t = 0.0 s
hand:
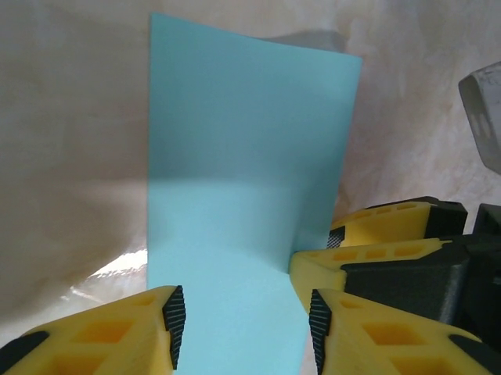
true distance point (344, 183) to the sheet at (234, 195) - 7.9 cm.
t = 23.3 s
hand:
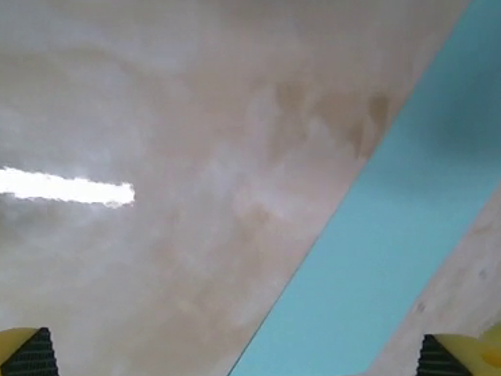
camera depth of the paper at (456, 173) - 20.7 cm.
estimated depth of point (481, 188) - 22.8 cm.
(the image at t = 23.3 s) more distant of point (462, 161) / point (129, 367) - Point (462, 161).
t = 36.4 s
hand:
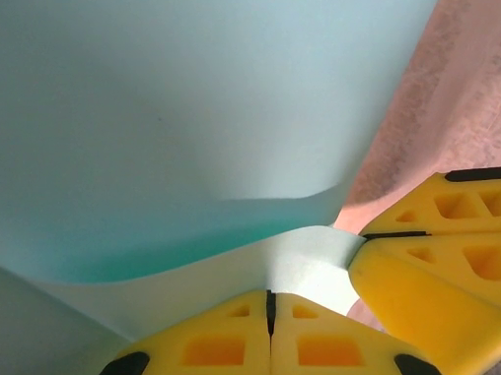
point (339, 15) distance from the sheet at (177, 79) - 3.6 cm.
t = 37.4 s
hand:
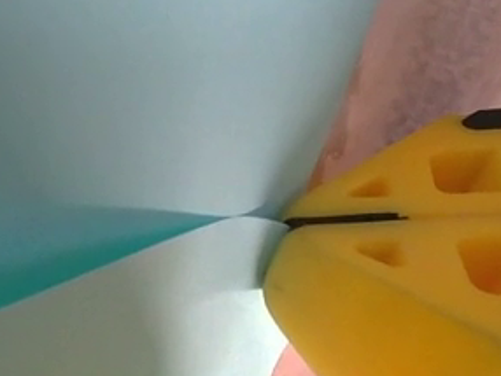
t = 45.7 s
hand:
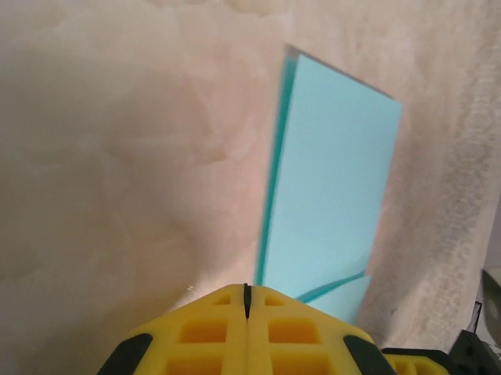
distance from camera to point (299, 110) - 11.6 cm.
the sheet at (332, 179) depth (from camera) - 14.3 cm.
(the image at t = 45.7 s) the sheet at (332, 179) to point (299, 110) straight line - 4.2 cm.
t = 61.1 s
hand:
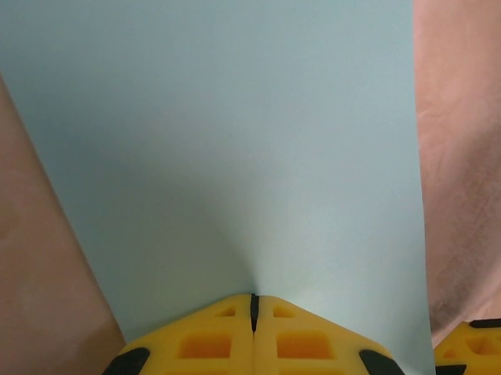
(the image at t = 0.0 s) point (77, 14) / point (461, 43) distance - 24.9 cm.
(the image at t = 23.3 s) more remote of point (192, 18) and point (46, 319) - Point (46, 319).
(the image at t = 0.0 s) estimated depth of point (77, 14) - 7.5 cm.
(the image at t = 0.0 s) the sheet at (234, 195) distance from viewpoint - 12.6 cm.
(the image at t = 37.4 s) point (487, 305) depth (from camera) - 8.4 cm.
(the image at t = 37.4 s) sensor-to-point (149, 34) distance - 7.0 cm.
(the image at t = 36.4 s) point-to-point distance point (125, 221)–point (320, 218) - 6.0 cm.
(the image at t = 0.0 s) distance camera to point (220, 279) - 13.5 cm.
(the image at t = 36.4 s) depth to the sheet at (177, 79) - 5.3 cm.
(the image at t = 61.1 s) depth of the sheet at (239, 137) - 7.5 cm.
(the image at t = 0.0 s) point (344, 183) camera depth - 17.6 cm.
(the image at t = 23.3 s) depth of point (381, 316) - 24.0 cm.
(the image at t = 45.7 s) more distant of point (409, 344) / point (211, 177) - Point (409, 344).
